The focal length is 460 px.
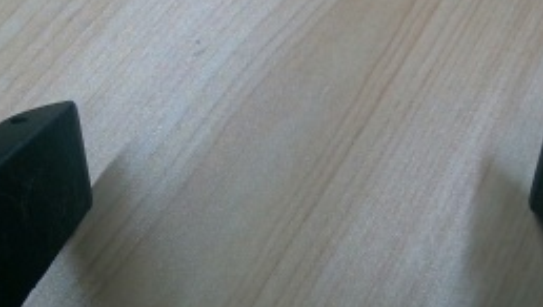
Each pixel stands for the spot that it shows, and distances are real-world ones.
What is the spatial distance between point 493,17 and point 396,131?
0.041 m

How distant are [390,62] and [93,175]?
72mm

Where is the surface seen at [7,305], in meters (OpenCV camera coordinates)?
(-0.036, 0.021, 0.063)

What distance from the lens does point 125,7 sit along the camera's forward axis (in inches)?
4.45

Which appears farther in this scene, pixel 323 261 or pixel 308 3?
pixel 308 3

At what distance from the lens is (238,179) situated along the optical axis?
98 mm

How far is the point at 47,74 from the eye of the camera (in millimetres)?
107

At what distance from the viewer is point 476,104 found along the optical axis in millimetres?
104

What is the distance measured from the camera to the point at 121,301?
0.295 ft

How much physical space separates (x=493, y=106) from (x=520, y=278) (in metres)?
0.038

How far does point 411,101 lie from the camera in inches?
4.10

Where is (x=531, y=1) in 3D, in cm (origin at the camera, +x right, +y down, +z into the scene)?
(6.7, -3.9, 11.4)

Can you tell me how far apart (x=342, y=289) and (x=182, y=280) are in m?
0.031

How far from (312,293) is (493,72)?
0.219 feet

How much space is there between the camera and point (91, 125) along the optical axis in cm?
10.2

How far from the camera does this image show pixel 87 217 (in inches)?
3.76

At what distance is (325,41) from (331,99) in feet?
0.052

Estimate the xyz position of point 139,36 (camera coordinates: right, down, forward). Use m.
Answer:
(-0.032, -0.028, 0.110)

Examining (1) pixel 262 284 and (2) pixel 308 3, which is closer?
(1) pixel 262 284

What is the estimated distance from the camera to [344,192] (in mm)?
97
